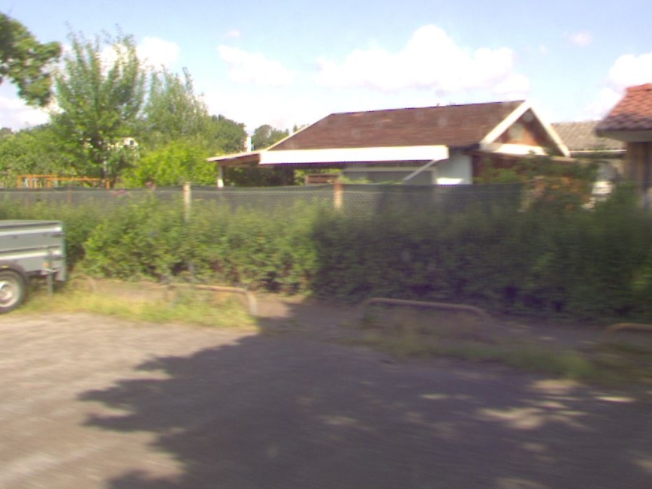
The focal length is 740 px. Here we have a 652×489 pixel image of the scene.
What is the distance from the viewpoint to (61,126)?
1887 centimetres

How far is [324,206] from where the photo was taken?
11.2 meters

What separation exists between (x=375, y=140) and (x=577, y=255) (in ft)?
18.3

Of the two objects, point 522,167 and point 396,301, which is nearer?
point 396,301

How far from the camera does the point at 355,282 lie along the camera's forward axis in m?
10.2

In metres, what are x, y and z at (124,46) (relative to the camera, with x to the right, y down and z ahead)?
(-5.34, -5.09, 19.78)

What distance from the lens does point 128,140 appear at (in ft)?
64.8

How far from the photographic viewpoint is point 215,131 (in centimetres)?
4409

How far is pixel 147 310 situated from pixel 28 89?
12.9 feet

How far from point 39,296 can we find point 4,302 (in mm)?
648

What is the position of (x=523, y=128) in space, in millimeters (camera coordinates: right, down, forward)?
(3795, -2122, 13784)

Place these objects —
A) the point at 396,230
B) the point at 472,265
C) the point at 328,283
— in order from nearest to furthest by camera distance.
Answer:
the point at 472,265, the point at 396,230, the point at 328,283

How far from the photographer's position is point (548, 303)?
8633 millimetres

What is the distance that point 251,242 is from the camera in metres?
11.2

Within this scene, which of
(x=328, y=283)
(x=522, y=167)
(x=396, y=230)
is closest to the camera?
(x=396, y=230)

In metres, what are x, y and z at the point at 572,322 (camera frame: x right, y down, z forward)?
(2.80, 0.85, 8.25)

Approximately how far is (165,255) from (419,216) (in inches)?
179

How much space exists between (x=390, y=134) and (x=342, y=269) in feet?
12.9

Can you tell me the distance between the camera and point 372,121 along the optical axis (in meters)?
14.7

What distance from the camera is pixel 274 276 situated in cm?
1121

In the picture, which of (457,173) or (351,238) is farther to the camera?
(457,173)

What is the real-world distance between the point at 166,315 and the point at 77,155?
11.7m

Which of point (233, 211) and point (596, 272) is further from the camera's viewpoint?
point (233, 211)
